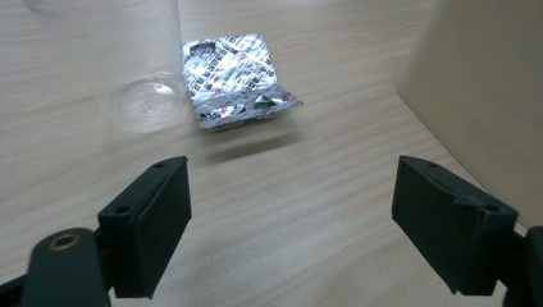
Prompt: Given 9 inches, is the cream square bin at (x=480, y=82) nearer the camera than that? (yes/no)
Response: yes

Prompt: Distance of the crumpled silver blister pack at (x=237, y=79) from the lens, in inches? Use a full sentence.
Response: The crumpled silver blister pack at (x=237, y=79) has a depth from the camera of 6.8 inches.

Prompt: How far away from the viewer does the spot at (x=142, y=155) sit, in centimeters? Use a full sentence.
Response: Looking through the camera, the spot at (x=142, y=155) is about 15.2 centimeters away.

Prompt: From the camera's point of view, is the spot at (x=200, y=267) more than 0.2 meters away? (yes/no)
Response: no

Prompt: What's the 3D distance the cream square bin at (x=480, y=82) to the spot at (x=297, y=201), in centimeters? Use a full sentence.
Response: The cream square bin at (x=480, y=82) and the spot at (x=297, y=201) sit about 11.0 centimeters from each other.

